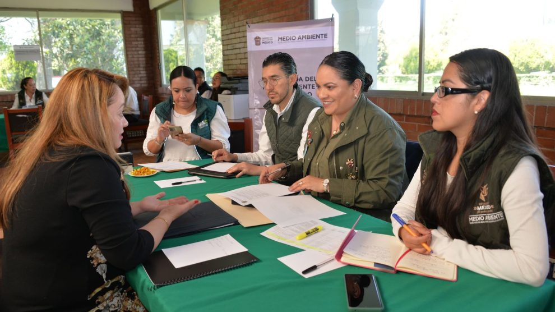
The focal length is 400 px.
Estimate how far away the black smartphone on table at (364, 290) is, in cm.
96.0
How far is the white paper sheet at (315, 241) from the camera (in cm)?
133.4
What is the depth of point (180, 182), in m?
2.191
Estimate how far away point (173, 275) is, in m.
1.140
